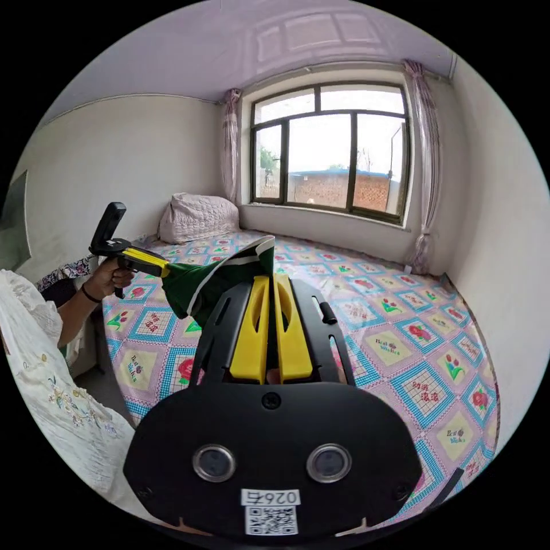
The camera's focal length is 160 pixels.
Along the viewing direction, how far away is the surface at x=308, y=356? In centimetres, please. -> The camera is 6.5 centimetres from the surface at x=308, y=356.
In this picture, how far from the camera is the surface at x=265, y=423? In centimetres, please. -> 3.8 centimetres from the camera.
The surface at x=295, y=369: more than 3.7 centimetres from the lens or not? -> Yes.
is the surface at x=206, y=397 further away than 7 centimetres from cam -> No.
